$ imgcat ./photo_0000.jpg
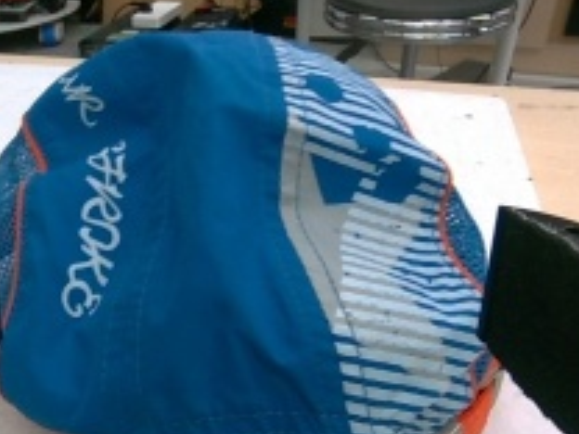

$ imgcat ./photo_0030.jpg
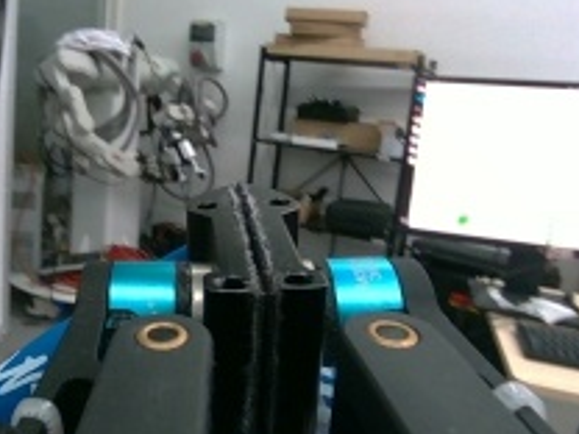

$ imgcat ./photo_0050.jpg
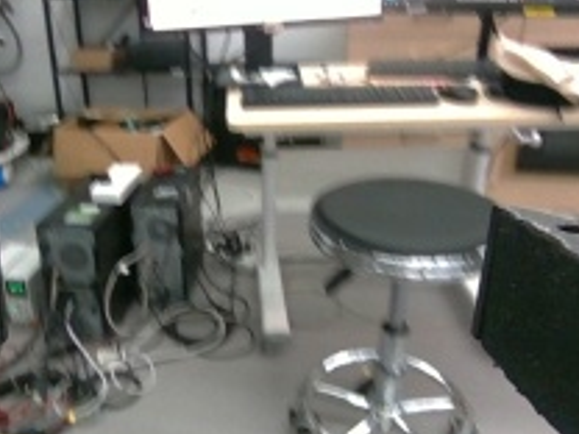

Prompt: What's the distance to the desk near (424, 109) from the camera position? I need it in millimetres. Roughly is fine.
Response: approx. 1375 mm

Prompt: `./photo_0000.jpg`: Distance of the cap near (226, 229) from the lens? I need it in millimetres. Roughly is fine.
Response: approx. 143 mm

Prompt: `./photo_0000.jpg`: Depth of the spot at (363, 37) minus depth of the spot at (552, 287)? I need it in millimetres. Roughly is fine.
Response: approx. 967 mm

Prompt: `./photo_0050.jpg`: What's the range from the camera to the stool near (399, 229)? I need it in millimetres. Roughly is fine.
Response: approx. 1001 mm

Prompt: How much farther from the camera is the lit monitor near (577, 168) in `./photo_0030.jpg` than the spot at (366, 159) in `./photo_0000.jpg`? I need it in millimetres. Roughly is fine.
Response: 1231 mm

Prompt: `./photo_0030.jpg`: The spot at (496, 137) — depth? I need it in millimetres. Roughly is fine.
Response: approx. 1412 mm

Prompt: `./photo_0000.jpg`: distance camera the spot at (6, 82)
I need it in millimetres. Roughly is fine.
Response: approx. 461 mm

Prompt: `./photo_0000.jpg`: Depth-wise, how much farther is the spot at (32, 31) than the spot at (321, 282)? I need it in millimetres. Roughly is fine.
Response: approx. 2755 mm

